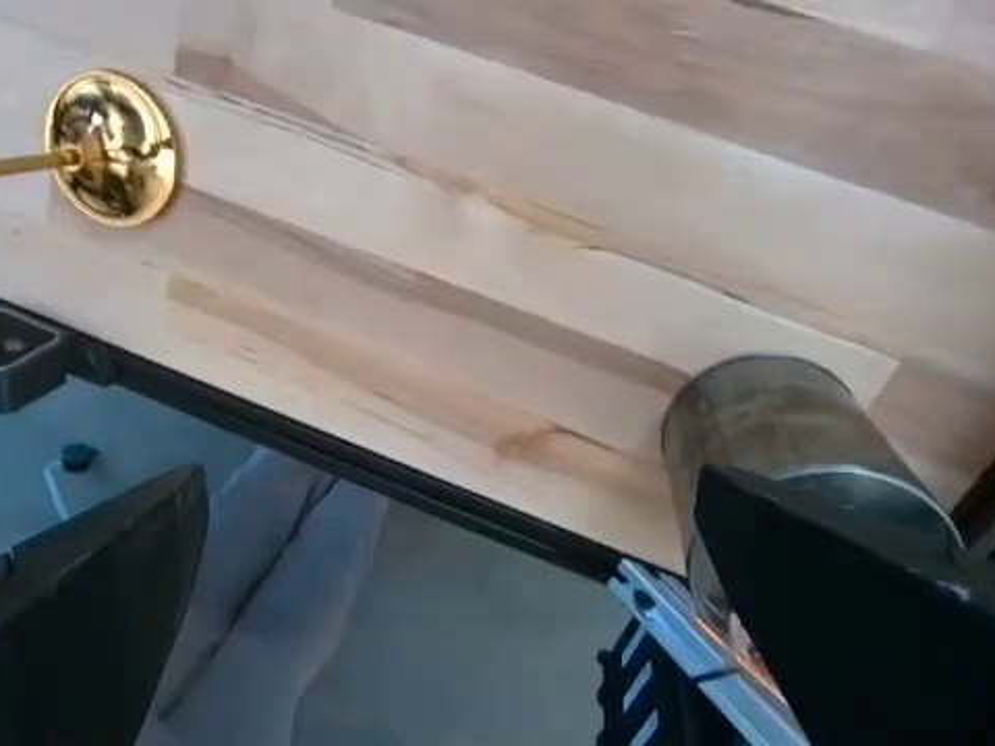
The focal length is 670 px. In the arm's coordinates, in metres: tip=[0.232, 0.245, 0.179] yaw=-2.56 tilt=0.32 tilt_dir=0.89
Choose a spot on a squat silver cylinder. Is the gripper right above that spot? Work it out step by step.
Squat silver cylinder: at (765, 415)
Where the gripper would land: (571, 224)
Error right in the image ≈ 0.076 m
Error up in the image ≈ -0.049 m
Image right, in the arm's axes = (cos(yaw), sin(yaw)) = (cos(-2.56), sin(-2.56)) = (-0.836, -0.549)
Image up, in the arm's axes = (-sin(yaw), cos(yaw)) = (0.549, -0.836)
Move = error right · image right + error up · image up = 0.076 · (-0.836, -0.549) + (-0.049) · (0.549, -0.836) = (-0.090, -0.001) m
Target = tip + move = (0.232, 0.245) + (-0.090, -0.001) = (0.142, 0.244) m
Distance to move = √((-0.090)² + (-0.001)²) = 0.090 m
Lined up (within 0.02 m)? 0.090 ≥ 0.02, so no
